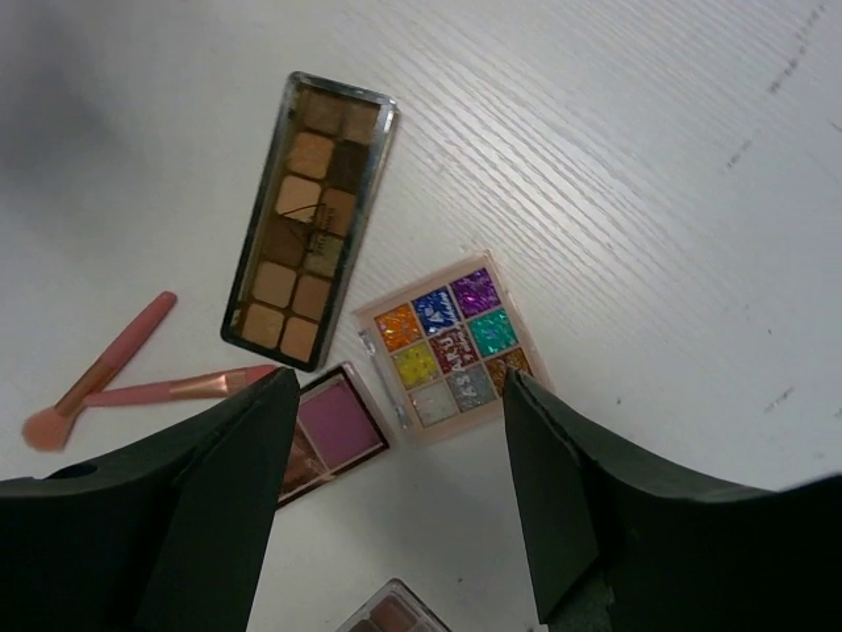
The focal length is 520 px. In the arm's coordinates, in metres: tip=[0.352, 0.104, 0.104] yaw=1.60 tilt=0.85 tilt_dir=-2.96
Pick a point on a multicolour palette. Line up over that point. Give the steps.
Multicolour palette: at (442, 339)
Where the gripper would land: (438, 350)
Error right in the picture ≈ 0.002 m
Error up in the picture ≈ 0.005 m
Picture right, in the arm's axes = (cos(yaw), sin(yaw)) = (cos(1.60), sin(1.60)) = (-0.029, 1.000)
Picture up, in the arm's axes = (-sin(yaw), cos(yaw)) = (-1.000, -0.029)
Move = error right × picture right + error up × picture up = 0.002 × (-0.029, 1.000) + 0.005 × (-1.000, -0.029) = (-0.005, 0.002) m
New position = tip + move = (0.352, 0.104) + (-0.005, 0.002) = (0.347, 0.106) m
Distance to move = √((-0.005)² + 0.002²) = 0.005 m
Lined up to begin with (within 0.02 m)? 0.005 < 0.02, so yes
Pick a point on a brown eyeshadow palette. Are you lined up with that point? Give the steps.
Brown eyeshadow palette: at (334, 125)
Where the gripper would land: (438, 350)
Error right in the picture ≈ -0.048 m
Error up in the picture ≈ 0.101 m
Picture right, in the arm's axes = (cos(yaw), sin(yaw)) = (cos(1.60), sin(1.60)) = (-0.029, 1.000)
Picture up, in the arm's axes = (-sin(yaw), cos(yaw)) = (-1.000, -0.029)
Move = error right × picture right + error up × picture up = -0.048 × (-0.029, 1.000) + 0.101 × (-1.000, -0.029) = (-0.100, -0.051) m
New position = tip + move = (0.352, 0.104) + (-0.100, -0.051) = (0.252, 0.053) m
Distance to move = √((-0.100)² + (-0.051)²) = 0.112 m
Lined up (within 0.02 m)? 0.112 ≥ 0.02, so no
